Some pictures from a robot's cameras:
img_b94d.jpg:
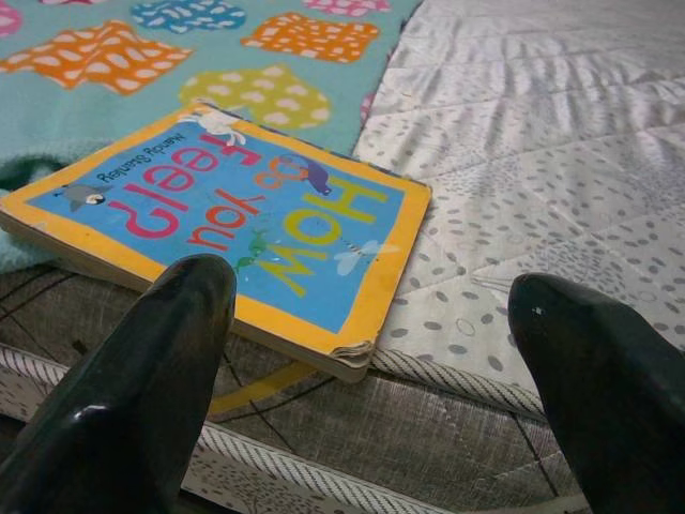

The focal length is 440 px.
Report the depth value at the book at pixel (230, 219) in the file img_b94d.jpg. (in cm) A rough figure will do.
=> The scene depth at the book at pixel (230, 219) in the file img_b94d.jpg is 24 centimetres.
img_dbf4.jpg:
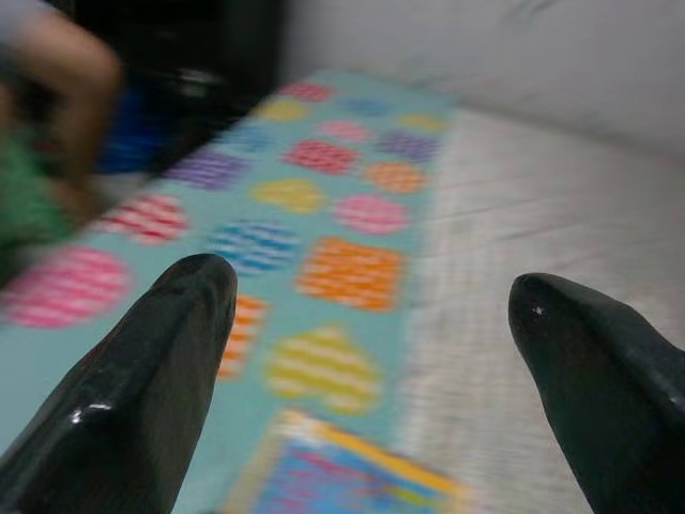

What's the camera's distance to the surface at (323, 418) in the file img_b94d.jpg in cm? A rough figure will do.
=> The scene depth at the surface at (323, 418) in the file img_b94d.jpg is 21 centimetres.
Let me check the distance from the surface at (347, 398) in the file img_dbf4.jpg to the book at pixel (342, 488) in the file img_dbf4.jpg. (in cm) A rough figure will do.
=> The vector from the surface at (347, 398) in the file img_dbf4.jpg to the book at pixel (342, 488) in the file img_dbf4.jpg has a length of 10 centimetres.
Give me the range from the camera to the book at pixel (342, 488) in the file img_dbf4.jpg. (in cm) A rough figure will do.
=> Relative to the camera, the book at pixel (342, 488) in the file img_dbf4.jpg sits at a depth of 40 centimetres.
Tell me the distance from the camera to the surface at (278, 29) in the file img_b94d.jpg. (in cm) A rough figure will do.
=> The distance between the lens and the surface at (278, 29) in the file img_b94d.jpg is 52 centimetres.
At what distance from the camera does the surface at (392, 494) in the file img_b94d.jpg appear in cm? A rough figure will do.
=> The range from the camera to the surface at (392, 494) in the file img_b94d.jpg is 21 centimetres.
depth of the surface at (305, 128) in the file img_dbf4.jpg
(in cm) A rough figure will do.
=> The surface at (305, 128) in the file img_dbf4.jpg lies at roughly 103 centimetres from the camera.
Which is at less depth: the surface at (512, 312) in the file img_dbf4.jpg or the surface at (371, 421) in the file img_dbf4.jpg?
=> Between the surface at (371, 421) in the file img_dbf4.jpg and the surface at (512, 312) in the file img_dbf4.jpg, the nearer to the camera turns out to be the surface at (512, 312) in the file img_dbf4.jpg.
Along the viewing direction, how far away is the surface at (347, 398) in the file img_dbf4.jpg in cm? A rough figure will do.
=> The surface at (347, 398) in the file img_dbf4.jpg lies at roughly 49 centimetres from the camera.
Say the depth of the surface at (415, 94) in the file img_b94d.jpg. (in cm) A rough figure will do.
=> In camera coordinates, the surface at (415, 94) in the file img_b94d.jpg has a depth of 43 centimetres.
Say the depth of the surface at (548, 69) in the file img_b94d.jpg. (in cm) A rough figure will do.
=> The range from the camera to the surface at (548, 69) in the file img_b94d.jpg is 53 centimetres.
